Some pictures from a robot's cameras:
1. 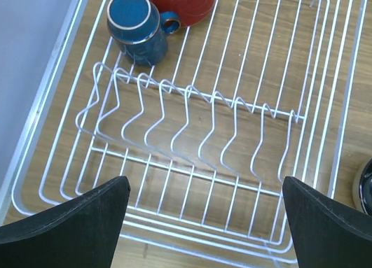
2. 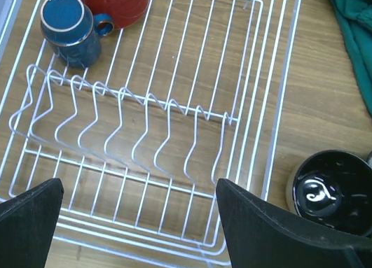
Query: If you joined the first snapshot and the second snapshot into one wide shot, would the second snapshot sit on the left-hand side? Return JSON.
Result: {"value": "no"}
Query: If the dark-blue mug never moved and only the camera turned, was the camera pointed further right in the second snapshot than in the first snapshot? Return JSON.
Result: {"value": "yes"}
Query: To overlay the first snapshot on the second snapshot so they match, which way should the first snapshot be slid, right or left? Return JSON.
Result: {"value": "left"}
